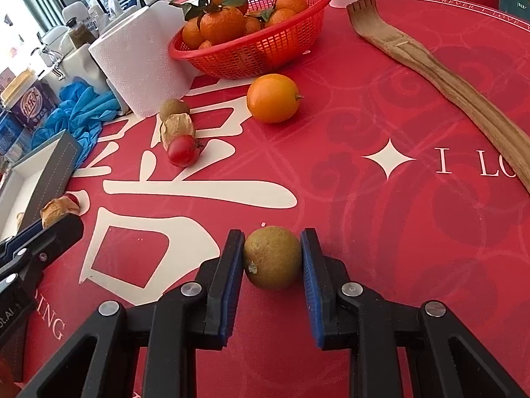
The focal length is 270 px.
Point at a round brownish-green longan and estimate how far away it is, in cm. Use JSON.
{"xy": [271, 257], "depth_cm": 10.0}
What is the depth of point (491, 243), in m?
0.095
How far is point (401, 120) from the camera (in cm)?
15.9
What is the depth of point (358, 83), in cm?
19.4
